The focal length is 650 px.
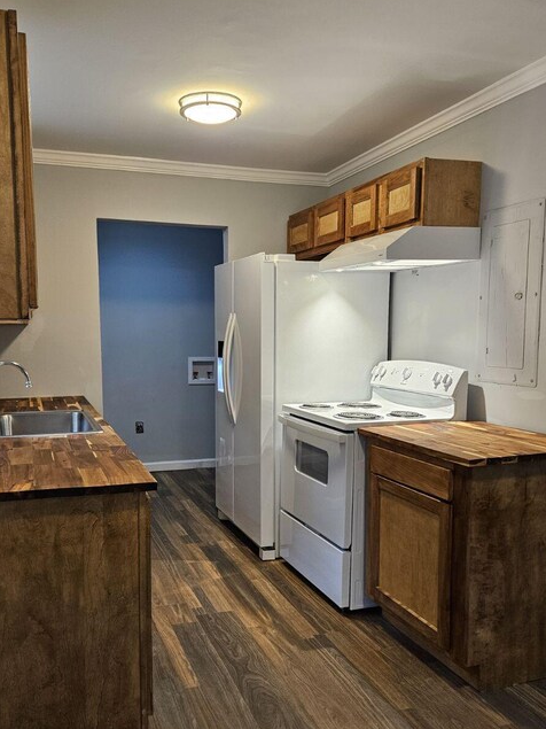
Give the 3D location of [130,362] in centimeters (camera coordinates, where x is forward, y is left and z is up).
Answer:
(567, 126, 2)

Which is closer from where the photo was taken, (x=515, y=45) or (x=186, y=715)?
(x=186, y=715)

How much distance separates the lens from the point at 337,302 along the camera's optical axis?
12.3 ft

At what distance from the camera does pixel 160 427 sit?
228 inches

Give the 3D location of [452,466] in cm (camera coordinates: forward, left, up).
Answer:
(235, -64, -37)

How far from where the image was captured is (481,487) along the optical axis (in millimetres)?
2294

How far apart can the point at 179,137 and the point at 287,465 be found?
6.31 feet

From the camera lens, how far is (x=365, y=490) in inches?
116

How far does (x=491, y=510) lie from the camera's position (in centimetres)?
232

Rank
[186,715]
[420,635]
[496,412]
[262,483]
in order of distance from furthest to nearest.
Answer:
1. [262,483]
2. [496,412]
3. [420,635]
4. [186,715]

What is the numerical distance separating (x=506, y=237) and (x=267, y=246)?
1.91 m

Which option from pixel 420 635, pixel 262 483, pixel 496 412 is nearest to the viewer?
pixel 420 635

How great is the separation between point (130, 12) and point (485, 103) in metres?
1.67

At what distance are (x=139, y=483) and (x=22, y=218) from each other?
785mm

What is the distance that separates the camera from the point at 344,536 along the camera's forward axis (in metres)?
2.97

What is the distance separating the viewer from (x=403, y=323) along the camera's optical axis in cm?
385

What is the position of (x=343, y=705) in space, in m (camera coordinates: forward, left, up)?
(2.20, -0.25, -1.19)

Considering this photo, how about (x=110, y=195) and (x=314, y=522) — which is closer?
(x=314, y=522)

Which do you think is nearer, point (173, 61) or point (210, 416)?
point (173, 61)

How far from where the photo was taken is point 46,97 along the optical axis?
120 inches

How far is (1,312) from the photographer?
1.71 meters

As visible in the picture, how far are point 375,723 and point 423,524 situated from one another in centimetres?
75

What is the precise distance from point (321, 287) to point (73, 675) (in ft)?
8.12
